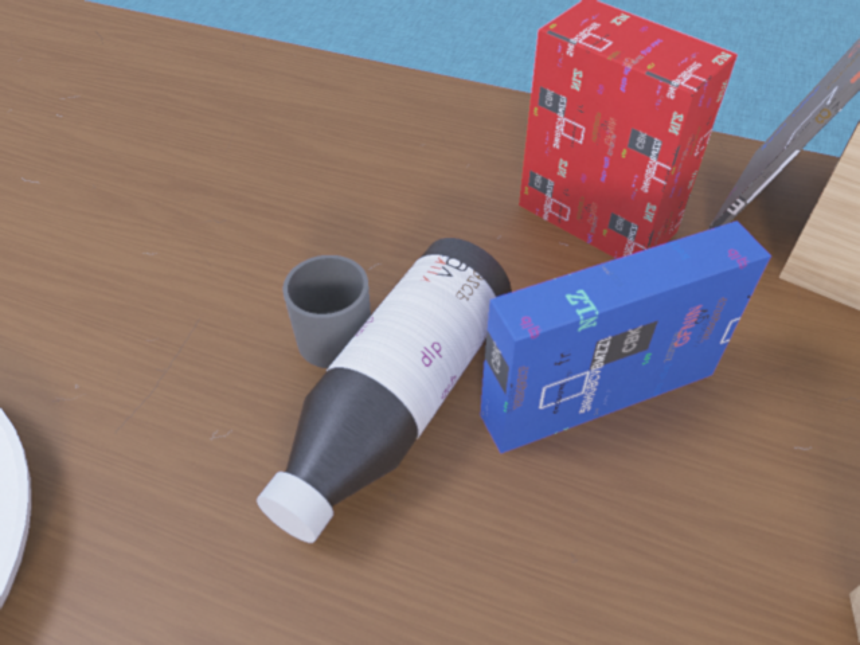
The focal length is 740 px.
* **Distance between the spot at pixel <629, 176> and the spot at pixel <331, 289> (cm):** 17.3
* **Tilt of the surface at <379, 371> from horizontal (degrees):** 9
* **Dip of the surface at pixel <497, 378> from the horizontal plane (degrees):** 90
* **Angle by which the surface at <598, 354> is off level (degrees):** 90
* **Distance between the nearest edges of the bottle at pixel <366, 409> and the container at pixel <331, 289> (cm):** 0.5
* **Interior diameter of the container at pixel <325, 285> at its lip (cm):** 3.8
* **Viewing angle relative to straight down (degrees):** 39
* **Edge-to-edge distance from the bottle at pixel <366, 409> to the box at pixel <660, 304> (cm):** 1.4
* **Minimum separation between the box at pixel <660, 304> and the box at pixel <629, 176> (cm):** 5.5
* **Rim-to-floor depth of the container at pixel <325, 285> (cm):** 4.1
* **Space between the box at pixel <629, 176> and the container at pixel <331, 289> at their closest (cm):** 13.2
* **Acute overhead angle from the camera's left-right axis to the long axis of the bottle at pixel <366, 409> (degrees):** 60
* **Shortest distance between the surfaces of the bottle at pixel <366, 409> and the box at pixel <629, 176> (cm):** 8.4
